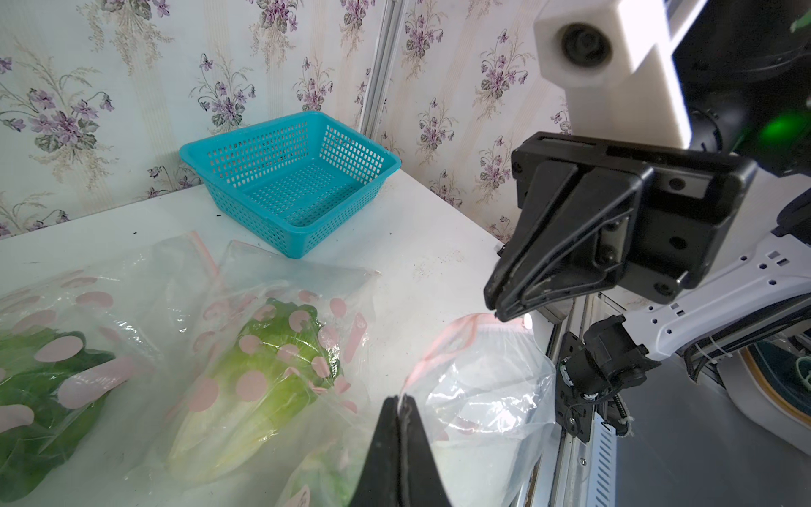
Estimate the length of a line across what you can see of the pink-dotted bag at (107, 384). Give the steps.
Physical span ≈ 26.8 cm
Opposite edges: (107, 261), (107, 479)
Span in pixels = 479 - 261 = 218 px
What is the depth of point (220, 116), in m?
0.56
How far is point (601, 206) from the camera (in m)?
0.13
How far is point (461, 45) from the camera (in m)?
0.70
